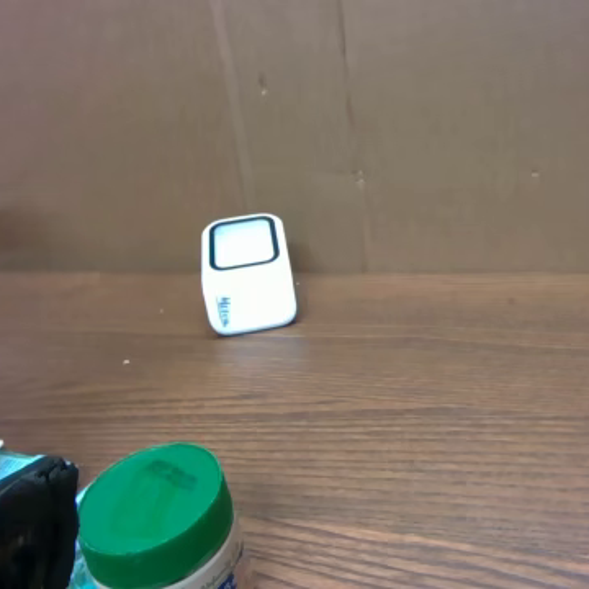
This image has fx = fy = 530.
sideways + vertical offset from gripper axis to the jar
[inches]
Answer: 3.3in to the left, 4.4in down
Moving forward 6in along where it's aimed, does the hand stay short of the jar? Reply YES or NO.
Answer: NO
